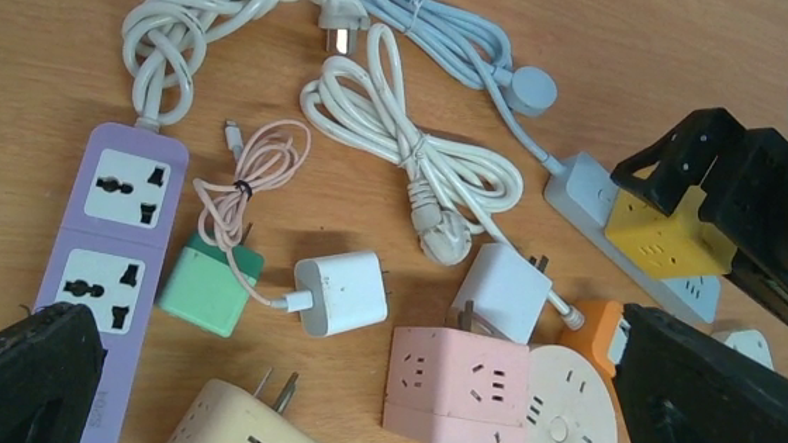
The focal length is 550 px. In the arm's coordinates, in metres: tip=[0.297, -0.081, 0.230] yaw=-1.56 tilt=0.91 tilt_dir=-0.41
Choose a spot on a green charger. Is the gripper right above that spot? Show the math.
Green charger: pixel (204, 294)
Spot straight below the gripper: (157, 339)
Gap right in the picture ≈ 0.017 m
Gap up in the picture ≈ 0.022 m
Picture right, in the arm's axes = (cos(yaw), sin(yaw)) = (cos(-1.56), sin(-1.56)) = (0.011, -1.000)
Picture up, in the arm's axes = (-sin(yaw), cos(yaw)) = (1.000, 0.011)
Move = gap right × picture right + gap up × picture up = 0.017 × (0.011, -1.000) + 0.022 × (1.000, 0.011) = (0.022, -0.017) m
Goal = tip + move = (0.297, -0.081) + (0.022, -0.017) = (0.319, -0.098) m
Length of the move = √(0.022² + (-0.017)²) = 0.028 m
Lined up (within 0.02 m)? 0.028 ≥ 0.02, so no
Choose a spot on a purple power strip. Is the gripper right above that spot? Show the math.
Purple power strip: pixel (107, 258)
Spot straight below the gripper: (157, 339)
Gap right in the picture ≈ -0.031 m
Gap up in the picture ≈ 0.035 m
Picture right, in the arm's axes = (cos(yaw), sin(yaw)) = (cos(-1.56), sin(-1.56)) = (0.011, -1.000)
Picture up, in the arm's axes = (-sin(yaw), cos(yaw)) = (1.000, 0.011)
Move = gap right × picture right + gap up × picture up = -0.031 × (0.011, -1.000) + 0.035 × (1.000, 0.011) = (0.035, 0.031) m
Goal = tip + move = (0.297, -0.081) + (0.035, 0.031) = (0.332, -0.050) m
Length of the move = √(0.035² + 0.031²) = 0.047 m
Lined up (within 0.02 m)? 0.047 ≥ 0.02, so no
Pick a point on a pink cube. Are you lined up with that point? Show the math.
Pink cube: pixel (458, 384)
Spot straight below the gripper: (157, 339)
Gap right in the picture ≈ 0.144 m
Gap up in the picture ≈ -0.021 m
Picture right, in the arm's axes = (cos(yaw), sin(yaw)) = (cos(-1.56), sin(-1.56)) = (0.011, -1.000)
Picture up, in the arm's axes = (-sin(yaw), cos(yaw)) = (1.000, 0.011)
Move = gap right × picture right + gap up × picture up = 0.144 × (0.011, -1.000) + (-0.021) × (1.000, 0.011) = (-0.019, -0.144) m
Goal = tip + move = (0.297, -0.081) + (-0.019, -0.144) = (0.278, -0.225) m
Length of the move = √((-0.019)² + (-0.144)²) = 0.145 m
Lined up (within 0.02 m)? 0.145 ≥ 0.02, so no
